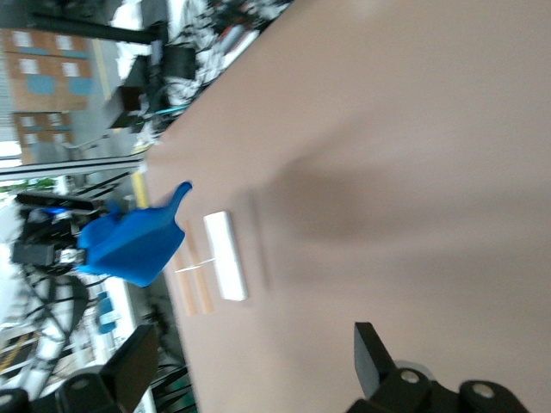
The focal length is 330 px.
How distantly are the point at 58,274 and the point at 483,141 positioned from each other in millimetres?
672

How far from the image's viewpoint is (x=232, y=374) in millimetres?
1026

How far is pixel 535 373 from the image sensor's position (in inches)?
15.04

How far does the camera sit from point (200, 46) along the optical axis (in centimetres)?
82.0

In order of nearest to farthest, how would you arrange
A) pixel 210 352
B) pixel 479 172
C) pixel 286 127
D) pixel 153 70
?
pixel 479 172 < pixel 286 127 < pixel 153 70 < pixel 210 352

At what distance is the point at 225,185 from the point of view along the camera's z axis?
0.87 meters

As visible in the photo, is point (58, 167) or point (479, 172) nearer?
point (479, 172)

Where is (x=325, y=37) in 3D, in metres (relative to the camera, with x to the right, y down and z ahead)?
(0.078, -0.277, 0.537)

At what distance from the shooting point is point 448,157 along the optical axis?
0.42 m

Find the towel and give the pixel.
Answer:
(130, 245)

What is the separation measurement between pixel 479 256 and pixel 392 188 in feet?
0.48

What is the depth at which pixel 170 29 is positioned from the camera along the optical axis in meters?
0.91

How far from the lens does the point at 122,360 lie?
0.386 feet

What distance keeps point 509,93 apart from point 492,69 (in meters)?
0.03

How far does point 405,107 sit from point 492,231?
192mm

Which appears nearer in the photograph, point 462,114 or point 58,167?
point 462,114

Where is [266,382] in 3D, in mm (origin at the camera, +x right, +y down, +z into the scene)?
(-29, 460, 872)

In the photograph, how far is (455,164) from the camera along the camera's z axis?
1.358 feet
